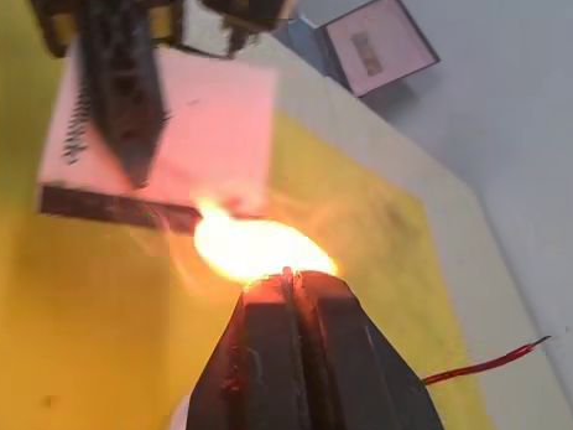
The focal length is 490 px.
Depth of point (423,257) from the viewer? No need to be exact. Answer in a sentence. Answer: Seen from the camera, point (423,257) lies at a depth of 555 mm.
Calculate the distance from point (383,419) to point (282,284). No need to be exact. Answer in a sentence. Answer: The 3D distance between point (383,419) and point (282,284) comes to 33 mm.
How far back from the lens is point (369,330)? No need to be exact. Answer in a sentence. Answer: The depth at point (369,330) is 75 mm.
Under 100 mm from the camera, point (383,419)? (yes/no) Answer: Yes.
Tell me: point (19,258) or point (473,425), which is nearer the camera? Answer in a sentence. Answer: Depth-wise, of point (19,258) and point (473,425), the nearer is point (19,258).
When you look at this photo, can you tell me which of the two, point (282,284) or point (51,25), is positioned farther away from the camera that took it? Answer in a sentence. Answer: Of the pair point (282,284) and point (51,25), the one farther out is point (51,25).
